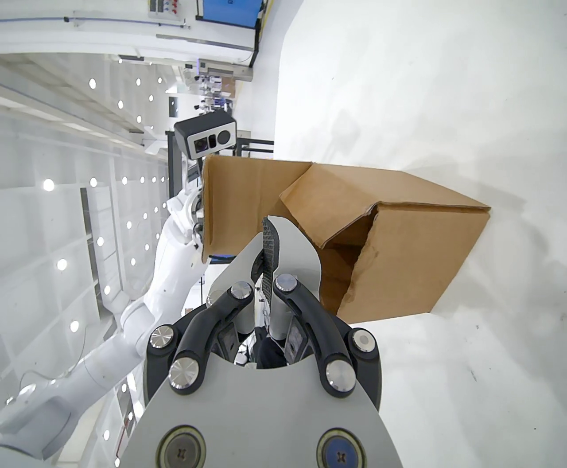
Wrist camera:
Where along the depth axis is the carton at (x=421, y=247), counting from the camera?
0.11 m
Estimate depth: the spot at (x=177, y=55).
3.34 m
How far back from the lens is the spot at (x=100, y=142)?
4.34 m
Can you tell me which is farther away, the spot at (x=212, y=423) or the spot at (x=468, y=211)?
the spot at (x=468, y=211)
